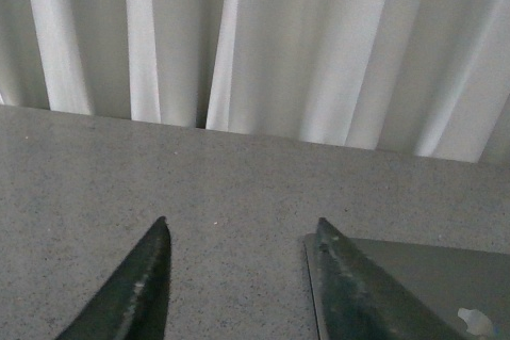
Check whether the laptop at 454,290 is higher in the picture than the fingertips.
no
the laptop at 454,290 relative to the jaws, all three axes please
right: 25.5cm, then down: 27.8cm, then forward: 22.2cm
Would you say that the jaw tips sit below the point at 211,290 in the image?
no
